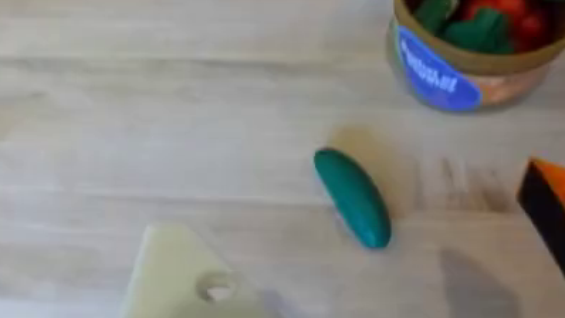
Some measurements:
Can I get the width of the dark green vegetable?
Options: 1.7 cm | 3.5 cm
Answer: 3.5 cm
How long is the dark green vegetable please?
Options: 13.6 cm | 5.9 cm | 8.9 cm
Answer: 8.9 cm
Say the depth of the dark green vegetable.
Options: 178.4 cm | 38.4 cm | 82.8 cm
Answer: 38.4 cm
